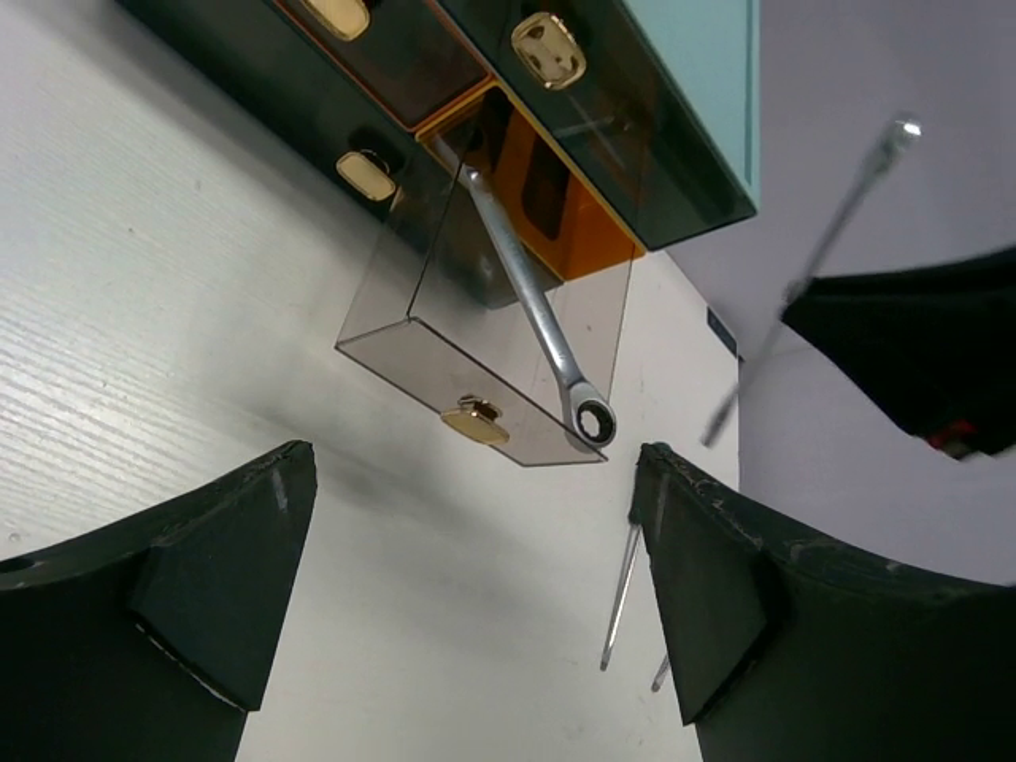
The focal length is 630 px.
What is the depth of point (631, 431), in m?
0.68
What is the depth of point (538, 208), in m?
0.46
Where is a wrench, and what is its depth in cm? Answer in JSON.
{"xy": [580, 397], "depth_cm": 36.1}
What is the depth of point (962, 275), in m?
0.25
